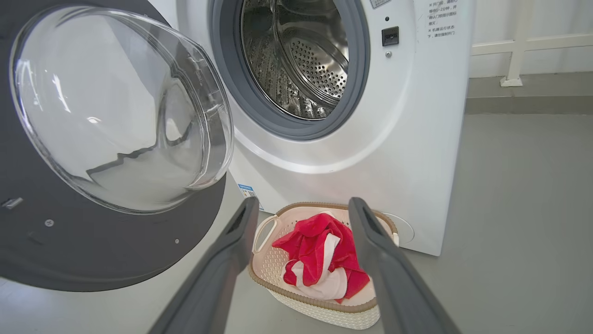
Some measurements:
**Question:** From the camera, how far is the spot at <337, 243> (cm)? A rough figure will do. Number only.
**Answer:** 43

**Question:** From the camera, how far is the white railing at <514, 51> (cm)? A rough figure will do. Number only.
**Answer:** 80

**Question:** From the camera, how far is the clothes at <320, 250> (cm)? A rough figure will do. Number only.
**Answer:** 43

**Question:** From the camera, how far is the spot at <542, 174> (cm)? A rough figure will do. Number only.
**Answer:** 58

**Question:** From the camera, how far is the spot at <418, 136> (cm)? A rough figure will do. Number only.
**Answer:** 35

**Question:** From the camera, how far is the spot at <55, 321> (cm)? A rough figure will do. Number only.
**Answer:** 63

